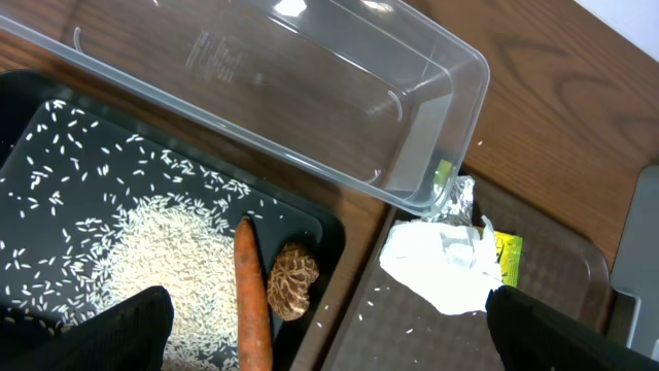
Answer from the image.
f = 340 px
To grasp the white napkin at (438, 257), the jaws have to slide right.
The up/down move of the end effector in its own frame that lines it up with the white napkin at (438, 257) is 0.122 m down.
